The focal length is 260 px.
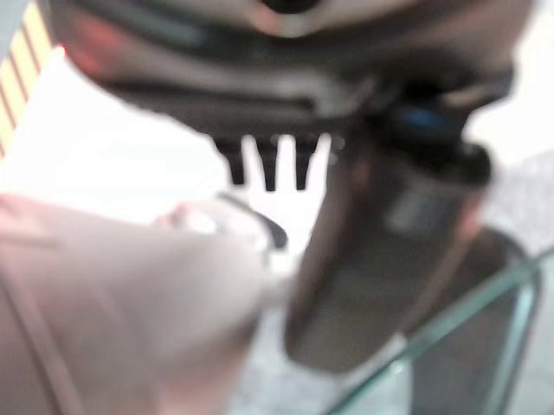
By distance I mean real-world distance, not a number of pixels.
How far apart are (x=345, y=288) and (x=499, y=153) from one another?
564 millimetres

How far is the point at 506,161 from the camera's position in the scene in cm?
48.0

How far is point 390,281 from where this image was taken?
6.4 cm

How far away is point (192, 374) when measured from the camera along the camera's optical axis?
3.45 inches

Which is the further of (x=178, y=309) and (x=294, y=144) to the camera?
(x=294, y=144)

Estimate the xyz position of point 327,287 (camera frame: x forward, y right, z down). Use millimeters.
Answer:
(75, 11, 20)

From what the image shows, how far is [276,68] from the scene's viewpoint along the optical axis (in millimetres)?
44

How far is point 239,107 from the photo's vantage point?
52mm

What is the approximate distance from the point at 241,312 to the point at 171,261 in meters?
0.040

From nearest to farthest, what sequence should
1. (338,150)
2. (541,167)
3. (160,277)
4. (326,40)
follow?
(326,40) → (338,150) → (160,277) → (541,167)

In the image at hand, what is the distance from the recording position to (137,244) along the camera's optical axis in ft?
0.307

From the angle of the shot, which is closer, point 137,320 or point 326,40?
point 326,40

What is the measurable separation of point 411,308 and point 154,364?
7.0 centimetres

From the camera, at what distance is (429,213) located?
0.162ft

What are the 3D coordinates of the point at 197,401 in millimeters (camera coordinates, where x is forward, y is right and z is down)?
(91, -32, 64)

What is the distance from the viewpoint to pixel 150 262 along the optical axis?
0.304 feet

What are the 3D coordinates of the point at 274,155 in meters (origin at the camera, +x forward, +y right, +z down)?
(0.154, -0.009, -0.037)

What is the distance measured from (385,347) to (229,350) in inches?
2.42

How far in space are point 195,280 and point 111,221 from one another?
3.7 cm

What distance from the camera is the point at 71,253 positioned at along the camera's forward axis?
66mm

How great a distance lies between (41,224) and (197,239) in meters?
0.057

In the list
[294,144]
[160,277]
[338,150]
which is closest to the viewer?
[338,150]
